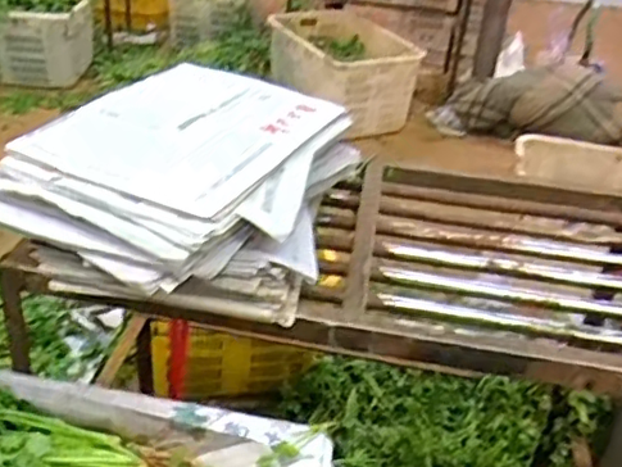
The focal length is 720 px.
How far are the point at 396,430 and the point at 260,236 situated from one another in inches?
39.56

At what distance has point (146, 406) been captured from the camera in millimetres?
679

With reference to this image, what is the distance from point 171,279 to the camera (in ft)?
2.475

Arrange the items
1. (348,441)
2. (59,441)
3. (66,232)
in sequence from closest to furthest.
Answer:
1. (59,441)
2. (66,232)
3. (348,441)

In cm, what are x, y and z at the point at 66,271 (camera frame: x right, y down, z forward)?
(-28.0, 4.3, 81.3)

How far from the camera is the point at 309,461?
65.7cm

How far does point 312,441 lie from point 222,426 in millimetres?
86

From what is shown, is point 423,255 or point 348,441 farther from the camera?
point 348,441

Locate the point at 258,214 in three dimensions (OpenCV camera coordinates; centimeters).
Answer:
(-5.9, -2.1, 80.6)

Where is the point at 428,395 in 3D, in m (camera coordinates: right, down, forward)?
(0.296, 0.408, 1.834)

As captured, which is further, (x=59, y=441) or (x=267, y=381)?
(x=267, y=381)

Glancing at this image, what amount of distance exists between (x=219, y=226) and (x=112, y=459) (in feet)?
0.830

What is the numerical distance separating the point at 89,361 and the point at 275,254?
1.194m

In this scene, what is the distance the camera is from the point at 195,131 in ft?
3.079

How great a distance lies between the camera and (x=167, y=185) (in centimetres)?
81.3

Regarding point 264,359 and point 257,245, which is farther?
point 264,359

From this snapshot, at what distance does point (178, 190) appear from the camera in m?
0.801

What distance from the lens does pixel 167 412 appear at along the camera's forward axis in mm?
676

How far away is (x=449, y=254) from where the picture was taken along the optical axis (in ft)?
3.440

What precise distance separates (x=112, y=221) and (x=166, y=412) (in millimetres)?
211

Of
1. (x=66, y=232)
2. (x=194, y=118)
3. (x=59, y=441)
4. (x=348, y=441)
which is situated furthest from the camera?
(x=348, y=441)

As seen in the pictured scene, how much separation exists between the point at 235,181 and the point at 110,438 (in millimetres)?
318

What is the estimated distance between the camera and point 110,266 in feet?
2.505
